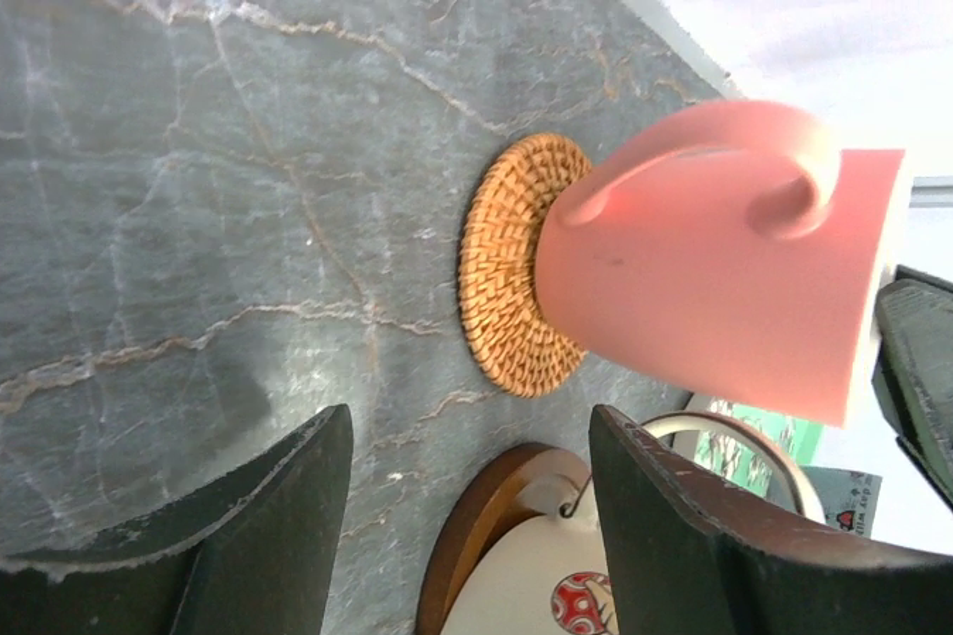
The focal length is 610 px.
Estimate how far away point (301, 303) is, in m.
0.156
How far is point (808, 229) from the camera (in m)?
0.151
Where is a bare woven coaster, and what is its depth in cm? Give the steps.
Position in the image: (528, 357)
Opposite edges: (517, 395), (527, 137)
Span in pixels = sqrt((527 - 517)^2 + (395 - 137)^2) = 258 px
Actual span: about 9.2 cm
Distance = focal length * actual span / span in pixels = 610 * 9.2 / 258 = 21.8 cm
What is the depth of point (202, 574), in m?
0.067
